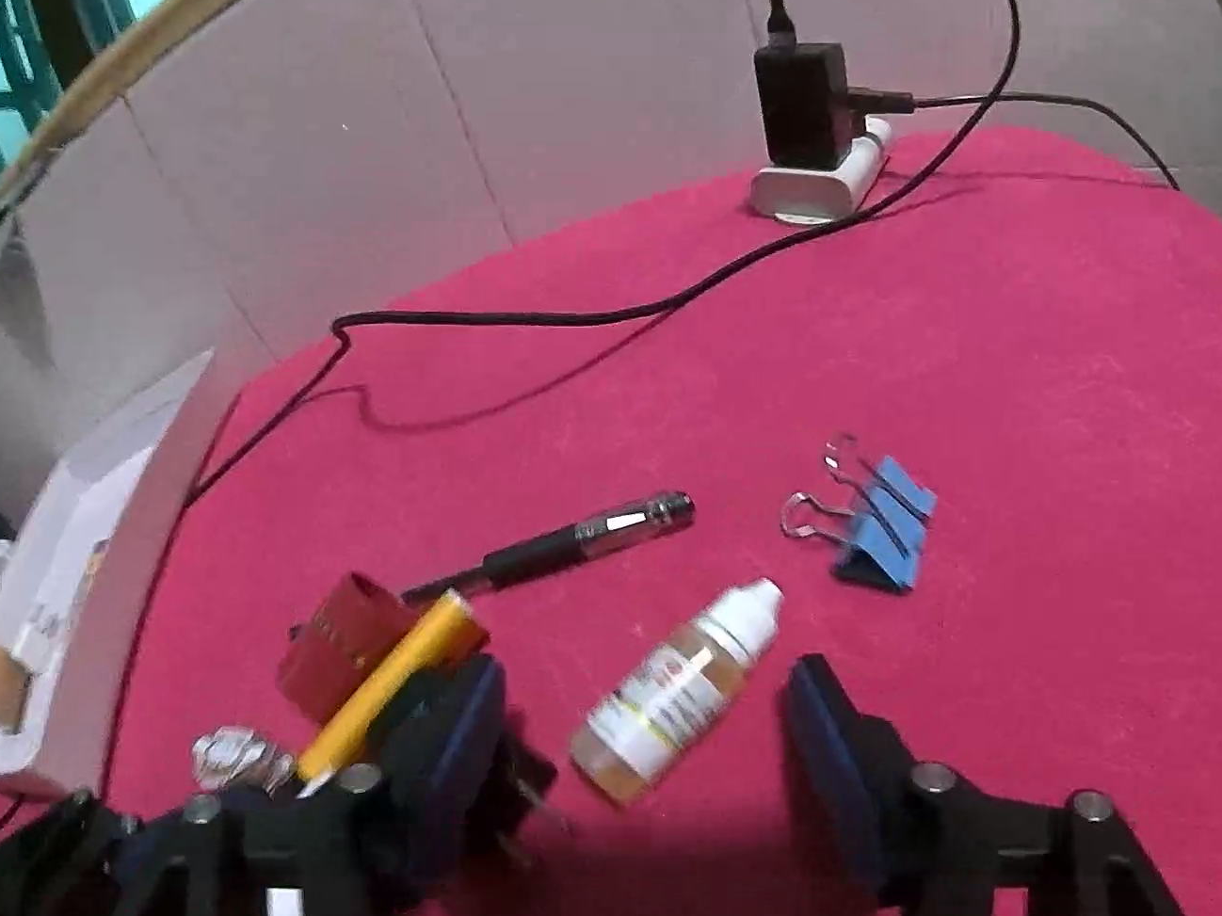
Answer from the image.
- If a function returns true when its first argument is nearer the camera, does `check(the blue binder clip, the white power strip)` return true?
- yes
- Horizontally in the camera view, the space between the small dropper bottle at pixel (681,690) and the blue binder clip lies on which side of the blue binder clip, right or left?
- left
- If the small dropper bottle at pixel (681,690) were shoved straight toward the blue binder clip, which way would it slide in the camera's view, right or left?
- right
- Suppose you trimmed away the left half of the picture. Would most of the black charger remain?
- yes
